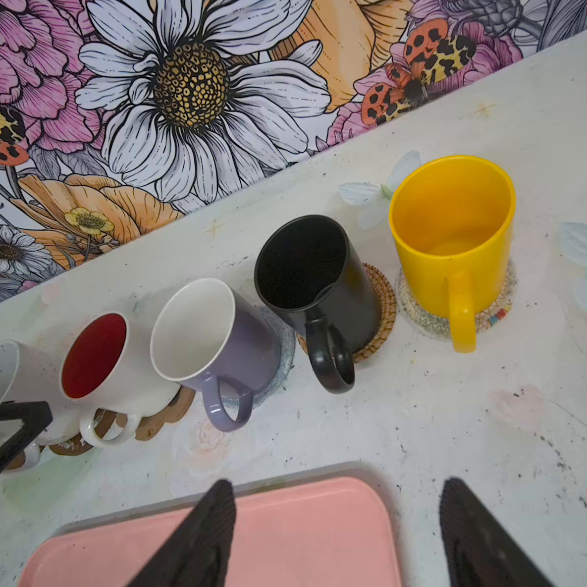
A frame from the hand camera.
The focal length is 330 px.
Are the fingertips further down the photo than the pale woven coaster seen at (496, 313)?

Yes.

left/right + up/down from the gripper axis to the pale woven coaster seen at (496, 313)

It's 13.8 cm right and 4.4 cm down.

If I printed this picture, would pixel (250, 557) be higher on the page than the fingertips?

No.

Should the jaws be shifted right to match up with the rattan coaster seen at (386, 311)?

yes

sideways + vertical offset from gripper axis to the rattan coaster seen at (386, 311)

Move 5.1 cm right and 5.9 cm down.

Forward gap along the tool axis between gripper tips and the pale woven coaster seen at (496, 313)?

18.5 cm forward.

